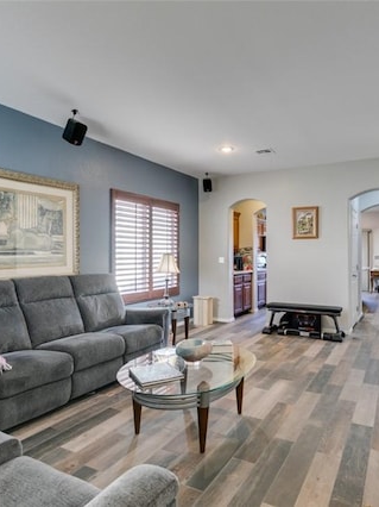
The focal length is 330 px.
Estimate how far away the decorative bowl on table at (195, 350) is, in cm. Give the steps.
Edge pixels: (175, 350), (211, 350)
Physical size ≈ 29.7 cm
Size in pixels = 211 − 175 = 36 px
Distance = focal length × physical size ÷ size in pixels = 330 × 29.7 ÷ 36 = 272.2 cm
